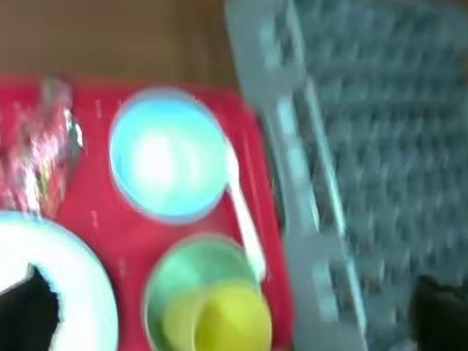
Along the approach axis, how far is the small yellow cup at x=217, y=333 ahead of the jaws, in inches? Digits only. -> 6.2
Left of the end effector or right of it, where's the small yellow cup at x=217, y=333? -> left
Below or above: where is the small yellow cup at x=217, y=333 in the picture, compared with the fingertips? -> below
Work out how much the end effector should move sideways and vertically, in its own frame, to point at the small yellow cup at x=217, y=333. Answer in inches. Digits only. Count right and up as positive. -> [-0.5, -8.2]
